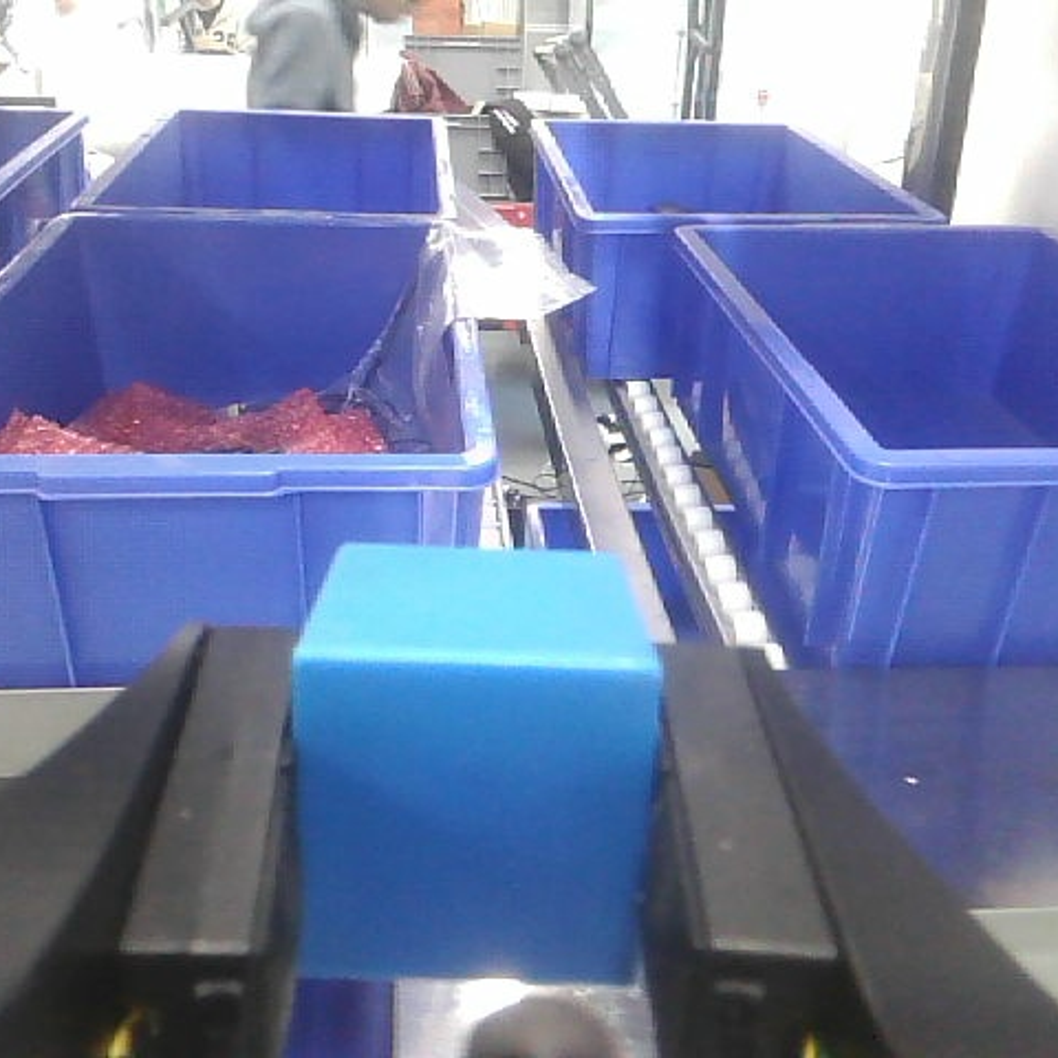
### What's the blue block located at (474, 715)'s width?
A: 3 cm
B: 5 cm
A

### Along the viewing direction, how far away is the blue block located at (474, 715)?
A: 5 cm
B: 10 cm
B

